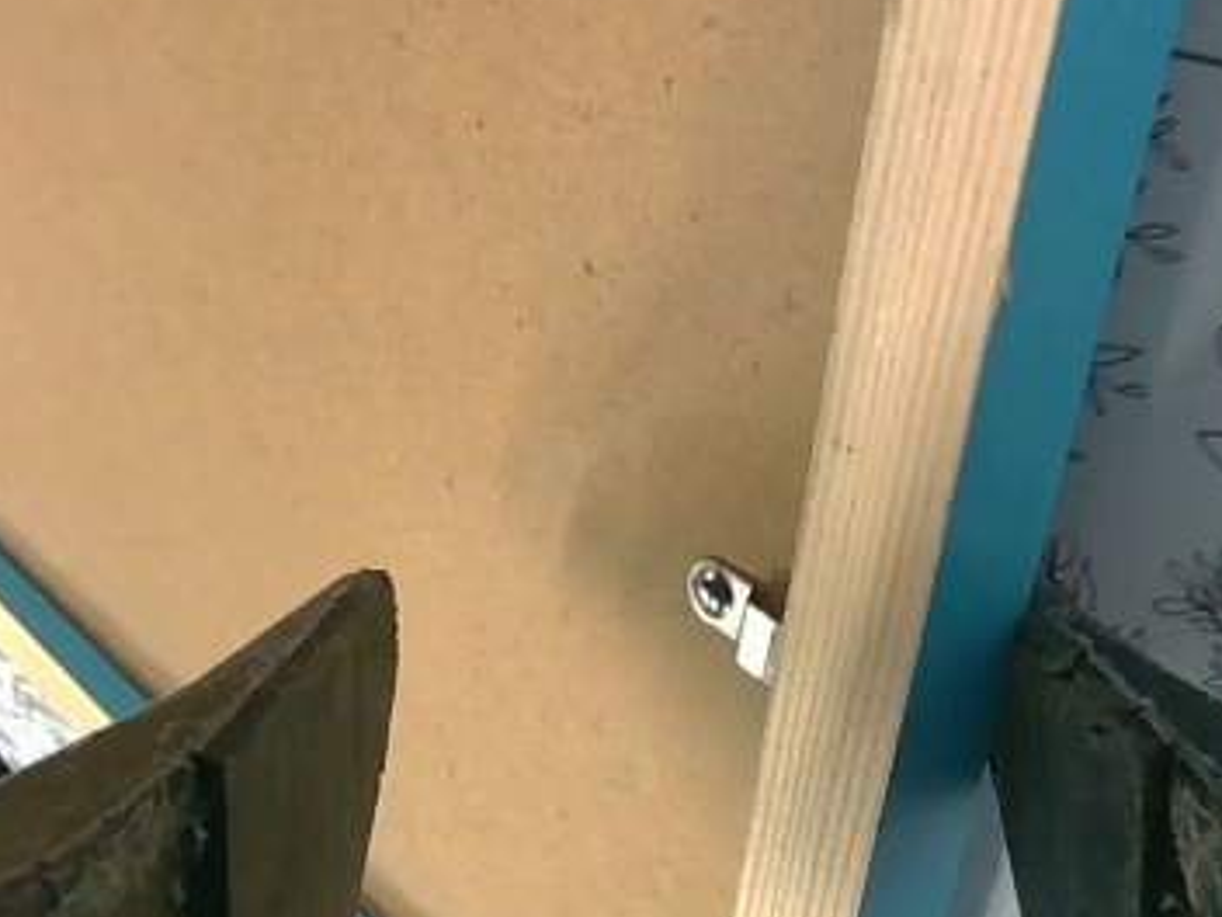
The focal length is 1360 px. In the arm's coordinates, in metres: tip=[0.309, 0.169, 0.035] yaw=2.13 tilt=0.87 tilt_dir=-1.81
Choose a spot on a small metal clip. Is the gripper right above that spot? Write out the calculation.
Small metal clip: at (741, 613)
Where the gripper would land: (772, 564)
Offset right in the image ≈ -0.005 m
Offset up in the image ≈ -0.008 m
Image right, in the arm's axes = (cos(yaw), sin(yaw)) = (cos(2.13), sin(2.13)) = (-0.531, 0.848)
Image up, in the arm's axes = (-sin(yaw), cos(yaw)) = (-0.848, -0.531)
Move = offset right × image right + offset up × image up = -0.005 × (-0.531, 0.848) + (-0.008) × (-0.848, -0.531) = (0.009, 0.000) m
Target = tip + move = (0.309, 0.169) + (0.009, 0.000) = (0.318, 0.169) m
Length of the move = √(0.009² + 0.000²) = 0.009 m
Lined up (within 0.02 m)? 0.009 < 0.02, so yes
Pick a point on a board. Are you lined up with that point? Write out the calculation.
Board: at (293, 64)
Where the gripper would land: (772, 564)
Offset right in the image ≈ -0.087 m
Offset up in the image ≈ 0.057 m
Image right, in the arm's axes = (cos(yaw), sin(yaw)) = (cos(2.13), sin(2.13)) = (-0.531, 0.848)
Image up, in the arm's axes = (-sin(yaw), cos(yaw)) = (-0.848, -0.531)
Move = offset right × image right + offset up × image up = -0.087 × (-0.531, 0.848) + 0.057 × (-0.848, -0.531) = (-0.002, -0.104) m
Target = tip + move = (0.309, 0.169) + (-0.002, -0.104) = (0.307, 0.065) m
Length of the move = √((-0.002)² + (-0.104)²) = 0.104 m
Lined up (within 0.02 m)? 0.104 ≥ 0.02, so no
